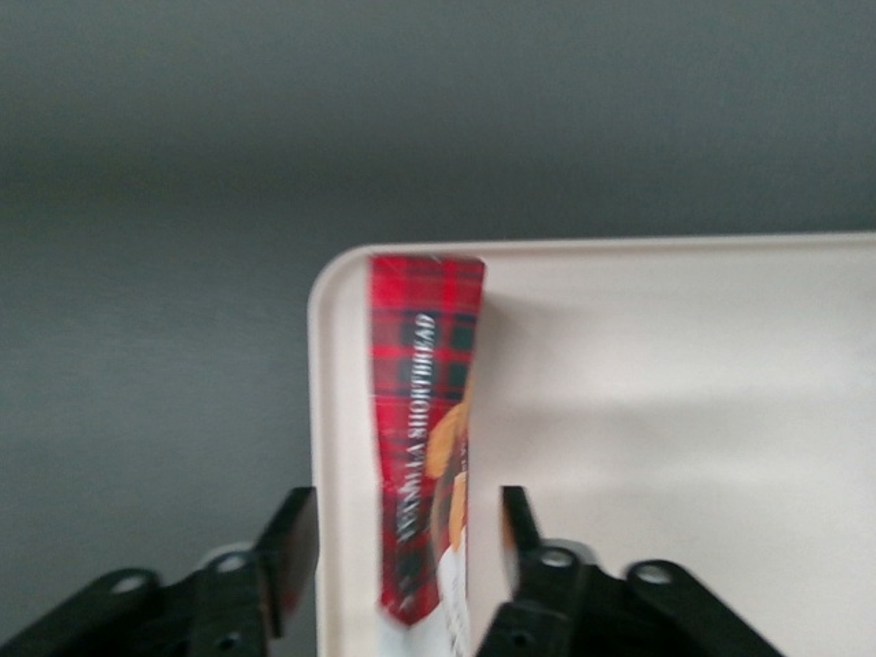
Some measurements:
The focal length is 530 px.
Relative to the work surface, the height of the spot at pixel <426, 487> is 13.2cm.
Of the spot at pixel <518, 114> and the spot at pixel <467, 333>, the spot at pixel <518, 114> is lower.
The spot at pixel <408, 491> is 13.3cm above the work surface.
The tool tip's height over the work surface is 11.6cm.
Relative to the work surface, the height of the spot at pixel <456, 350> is 13.0cm.
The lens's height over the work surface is 28.2cm.
